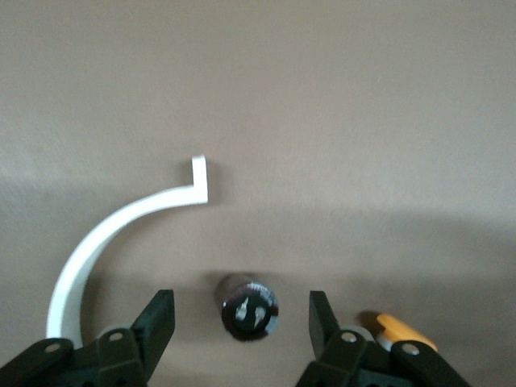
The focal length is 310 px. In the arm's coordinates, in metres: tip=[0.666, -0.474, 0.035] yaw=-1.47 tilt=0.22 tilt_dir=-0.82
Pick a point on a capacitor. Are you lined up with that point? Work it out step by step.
Capacitor: pixel (250, 310)
Spot straight below the gripper: (240, 315)
Offset right in the image ≈ 0.003 m
Offset up in the image ≈ 0.007 m
Image right, in the arm's axes = (cos(yaw), sin(yaw)) = (cos(-1.47), sin(-1.47)) = (0.101, -0.995)
Image up, in the arm's axes = (-sin(yaw), cos(yaw)) = (0.995, 0.101)
Move = offset right × image right + offset up × image up = 0.003 × (0.101, -0.995) + 0.007 × (0.995, 0.101) = (0.007, -0.002) m
New position = tip + move = (0.666, -0.474) + (0.007, -0.002) = (0.673, -0.476) m
Distance to move = √(0.007² + (-0.002)²) = 0.007 m
Lined up (within 0.02 m)? 0.007 < 0.02, so yes
